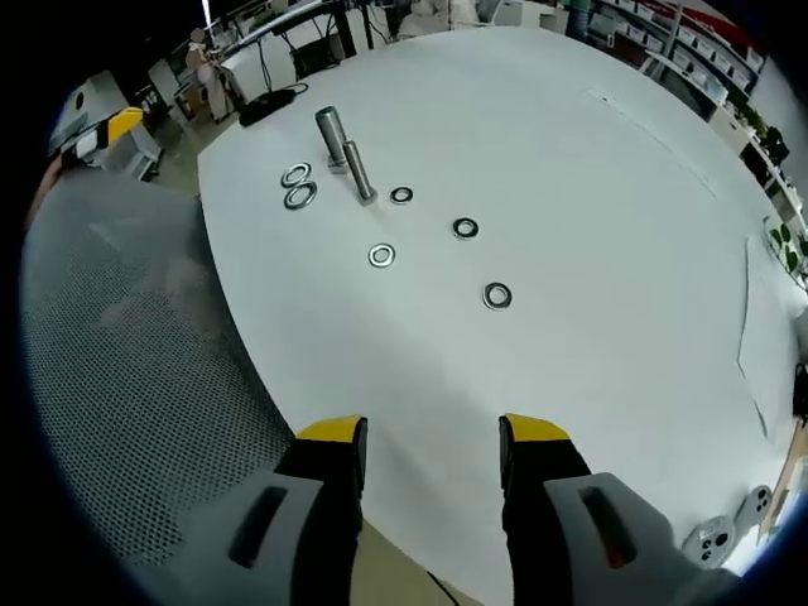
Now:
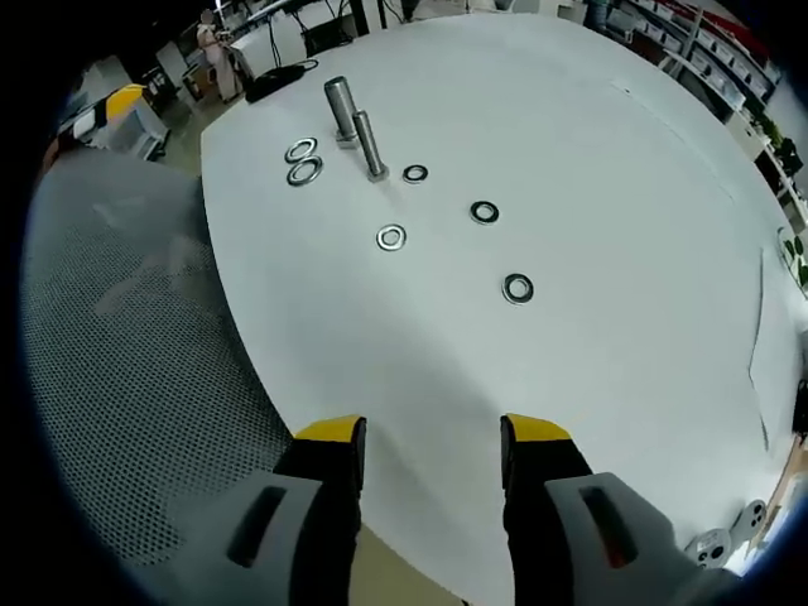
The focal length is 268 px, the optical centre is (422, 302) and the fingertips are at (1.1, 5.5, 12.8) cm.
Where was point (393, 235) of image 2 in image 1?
[383, 253]
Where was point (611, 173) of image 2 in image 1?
[587, 182]
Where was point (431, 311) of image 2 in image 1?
[419, 320]
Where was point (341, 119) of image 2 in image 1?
[332, 146]
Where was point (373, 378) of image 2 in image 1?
[371, 381]
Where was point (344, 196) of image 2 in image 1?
[336, 218]
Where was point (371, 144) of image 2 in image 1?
[360, 170]
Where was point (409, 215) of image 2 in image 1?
[397, 234]
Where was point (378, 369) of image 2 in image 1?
[375, 373]
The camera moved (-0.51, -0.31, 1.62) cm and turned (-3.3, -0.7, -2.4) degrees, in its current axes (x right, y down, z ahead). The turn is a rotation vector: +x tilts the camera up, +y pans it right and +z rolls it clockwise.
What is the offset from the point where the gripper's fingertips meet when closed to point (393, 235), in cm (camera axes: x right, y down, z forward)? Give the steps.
In image 1: (383, 253)
Lens distortion: small
Without the rotation = (383, 253) rotated by (3.3, 0.7, 2.4) degrees = (388, 235)
Parallax in x = 388 − 393 = -5 px, too small to triangulate
Depth by eye ≈ 17.2 cm
Right of the camera = (x − centre x) × depth ÷ focal length = (393 − 422) × 17.2 ÷ 268 = -1.9 cm
Down from the camera = (y − centre y) × depth ÷ focal length = (235 − 302) × 17.2 ÷ 268 = -4.3 cm
Offset = (right, down, depth) − fingertips = (-1.9, -4.3, 17.2) − (1.1, 5.5, 12.8) = (-3.0, -9.8, 4.4) cm
Is that point where the fingertips would close? no
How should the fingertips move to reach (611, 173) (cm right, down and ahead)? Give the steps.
In image 1: (587, 182)
Lens distortion: too large to triangulate
Depth by eye ≈ 17.6 cm
Right of the camera ≈ 17.2 cm
Down from the camera ≈ -11.7 cm
Offset = (right, down, depth) − fingertips = (17.2, -11.7, 17.6) − (1.1, 5.5, 12.8) = (16.1, -17.2, 4.8) cm
Is that point where the fingertips would close? no
